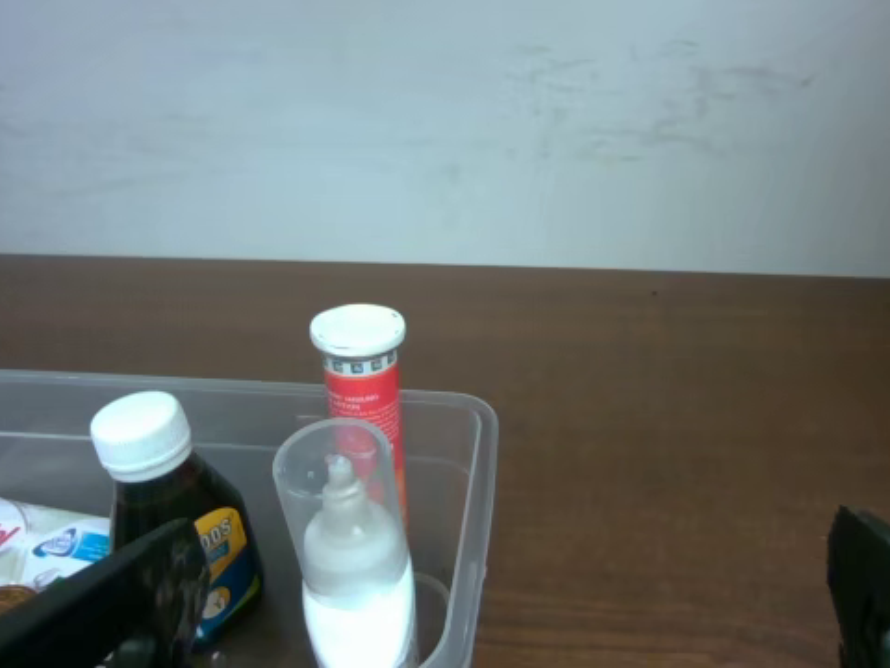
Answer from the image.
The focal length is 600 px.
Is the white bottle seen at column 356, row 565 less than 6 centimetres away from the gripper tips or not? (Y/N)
N
